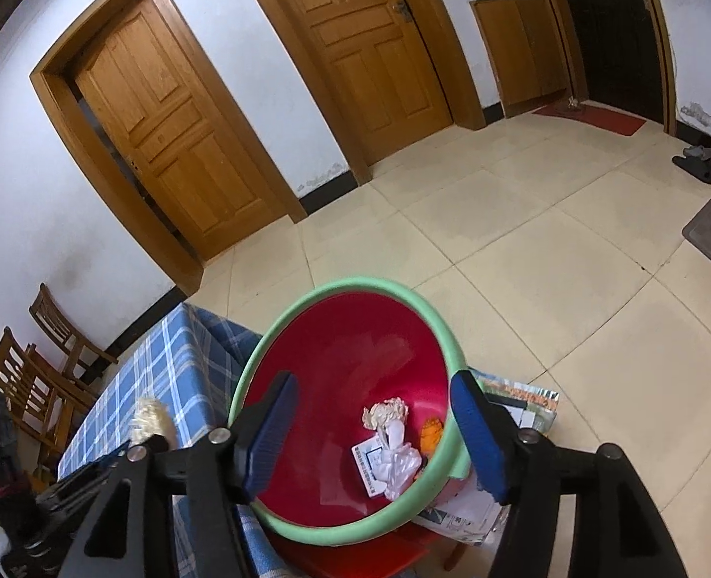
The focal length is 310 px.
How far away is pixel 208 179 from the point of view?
5.687ft

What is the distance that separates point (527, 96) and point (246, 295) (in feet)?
7.46

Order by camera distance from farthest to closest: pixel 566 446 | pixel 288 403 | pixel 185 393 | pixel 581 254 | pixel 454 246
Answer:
pixel 454 246 → pixel 581 254 → pixel 566 446 → pixel 185 393 → pixel 288 403

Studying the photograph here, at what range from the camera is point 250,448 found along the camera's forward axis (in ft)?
0.26

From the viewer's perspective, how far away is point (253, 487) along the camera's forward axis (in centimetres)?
7.1

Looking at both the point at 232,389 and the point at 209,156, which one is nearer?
the point at 232,389

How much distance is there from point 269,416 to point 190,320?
39.3 cm

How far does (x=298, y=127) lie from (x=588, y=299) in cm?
154.8

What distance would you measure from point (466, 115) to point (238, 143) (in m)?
1.47

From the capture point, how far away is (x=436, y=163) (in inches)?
62.66

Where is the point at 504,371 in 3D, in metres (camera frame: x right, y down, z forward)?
(0.371, 0.206, 0.682)

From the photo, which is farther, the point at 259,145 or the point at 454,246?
the point at 259,145

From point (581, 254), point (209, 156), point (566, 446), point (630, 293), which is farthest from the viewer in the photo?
point (209, 156)

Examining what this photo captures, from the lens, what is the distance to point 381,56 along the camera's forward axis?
1519 mm

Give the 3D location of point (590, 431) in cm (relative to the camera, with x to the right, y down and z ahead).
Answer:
(51.6, 31.2, 47.0)

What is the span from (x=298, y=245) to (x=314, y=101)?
0.80 metres

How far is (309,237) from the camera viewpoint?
62.83 inches

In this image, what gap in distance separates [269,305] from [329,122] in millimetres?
1033

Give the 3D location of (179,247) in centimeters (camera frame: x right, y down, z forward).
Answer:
(-122.4, -29.6, 186.5)

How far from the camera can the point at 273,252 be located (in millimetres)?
1680

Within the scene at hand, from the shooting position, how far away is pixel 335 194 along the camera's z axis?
176.7 cm

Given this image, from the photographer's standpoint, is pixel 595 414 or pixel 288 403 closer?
pixel 288 403

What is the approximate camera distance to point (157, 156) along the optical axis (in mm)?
1545
